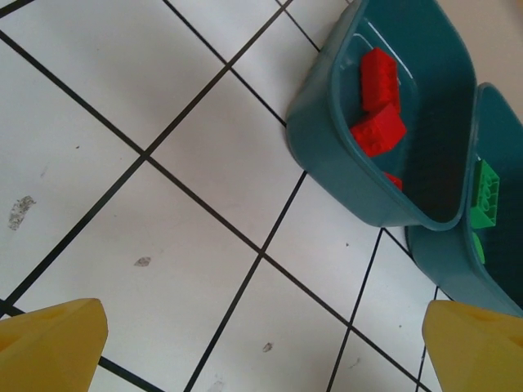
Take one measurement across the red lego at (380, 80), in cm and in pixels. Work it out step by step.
Physical size: about 3.8 cm
Edge pixels: (361, 82), (397, 79)
Apparent size = sqrt((397 - 361)^2 + (82 - 79)^2) = 36 px
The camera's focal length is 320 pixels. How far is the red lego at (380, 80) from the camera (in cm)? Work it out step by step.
Distance = focal length * physical size / apparent size = 320 * 3.8 / 36 = 33.8 cm
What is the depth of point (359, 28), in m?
0.346
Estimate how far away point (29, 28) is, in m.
0.172
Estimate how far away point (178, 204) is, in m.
0.198
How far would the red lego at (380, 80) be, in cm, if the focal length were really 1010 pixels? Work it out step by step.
Distance = focal length * physical size / apparent size = 1010 * 3.8 / 36 = 106.6 cm
